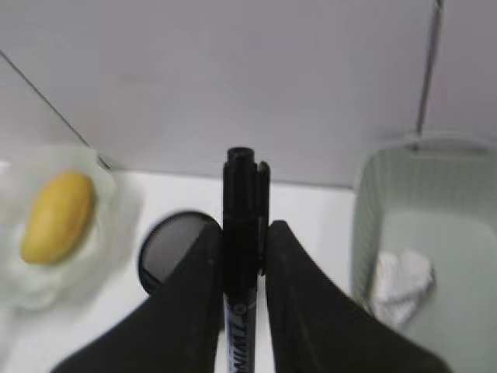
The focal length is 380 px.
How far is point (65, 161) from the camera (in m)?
0.535
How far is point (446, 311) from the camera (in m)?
0.348
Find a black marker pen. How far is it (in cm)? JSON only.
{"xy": [241, 233], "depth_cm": 10.6}
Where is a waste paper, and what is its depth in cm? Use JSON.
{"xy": [402, 284], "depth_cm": 35.6}
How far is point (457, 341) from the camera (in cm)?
33.3
